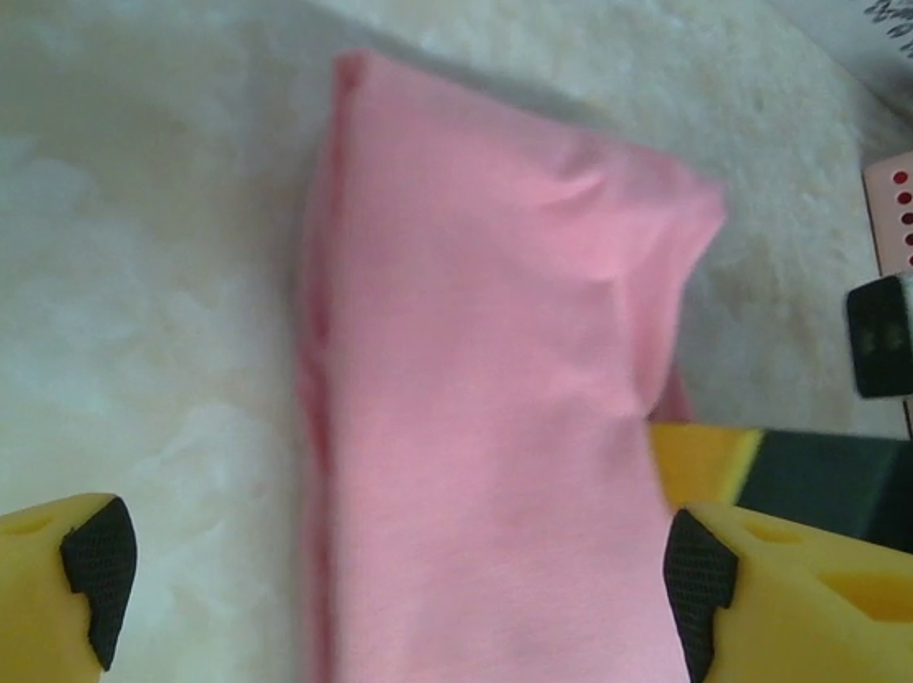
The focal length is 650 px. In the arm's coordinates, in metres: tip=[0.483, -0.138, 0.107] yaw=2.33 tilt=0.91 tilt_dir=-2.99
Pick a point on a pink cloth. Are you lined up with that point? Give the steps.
Pink cloth: pixel (500, 256)
Going straight down, the gripper lands at: (188, 496)
Gap right in the image ≈ 0.080 m
Gap up in the image ≈ 0.071 m
Image right, in the arm's axes = (cos(yaw), sin(yaw)) = (cos(2.33), sin(2.33)) = (-0.688, 0.725)
Image up, in the arm's axes = (-sin(yaw), cos(yaw)) = (-0.725, -0.688)
Move = gap right × image right + gap up × image up = 0.080 × (-0.688, 0.725) + 0.071 × (-0.725, -0.688) = (-0.107, 0.009) m
Goal = tip + move = (0.483, -0.138) + (-0.107, 0.009) = (0.376, -0.129) m
Distance to move = √((-0.107)² + 0.009²) = 0.107 m
Lined up (within 0.02 m)? 0.107 ≥ 0.02, so no
